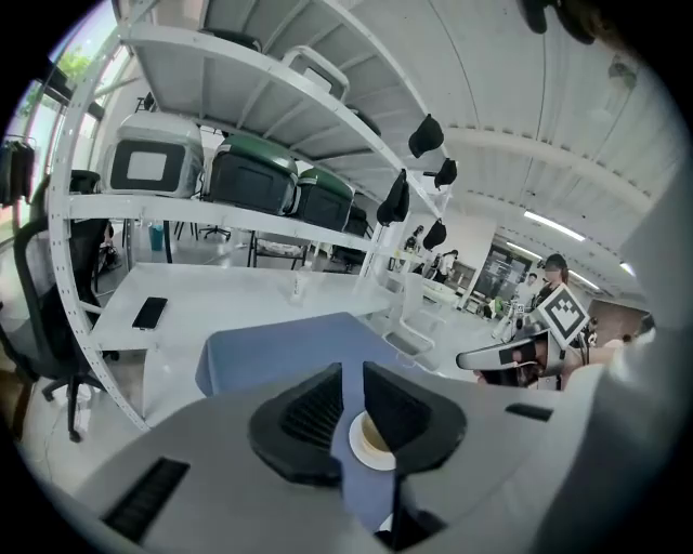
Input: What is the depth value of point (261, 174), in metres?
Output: 0.445
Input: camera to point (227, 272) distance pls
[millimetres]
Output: 809
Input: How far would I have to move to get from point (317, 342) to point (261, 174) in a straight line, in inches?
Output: 24.1
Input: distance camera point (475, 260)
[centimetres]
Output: 372.4
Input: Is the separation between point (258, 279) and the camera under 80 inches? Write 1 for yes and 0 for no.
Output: 1
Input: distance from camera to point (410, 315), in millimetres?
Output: 1263
